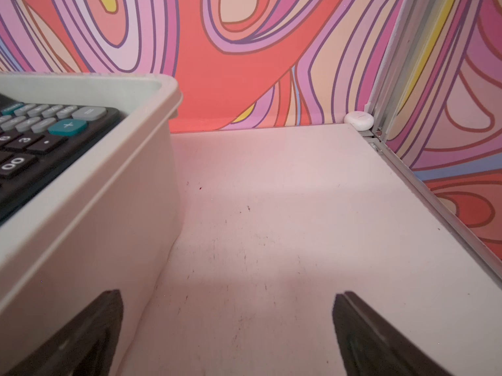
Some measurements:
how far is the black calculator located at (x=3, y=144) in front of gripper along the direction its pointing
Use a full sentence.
Counting only the direction the gripper points, the black calculator located at (x=3, y=144) is ahead of the jaw tips by 7.0 cm.
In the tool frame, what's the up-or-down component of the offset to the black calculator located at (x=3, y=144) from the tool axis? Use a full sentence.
Looking through the wrist camera, the vertical separation between the gripper's forward line and the black calculator located at (x=3, y=144) is 4.4 cm up.
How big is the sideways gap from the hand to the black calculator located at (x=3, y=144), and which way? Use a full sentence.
The left-right offset of the black calculator located at (x=3, y=144) with respect to the end effector is 14.6 cm left.
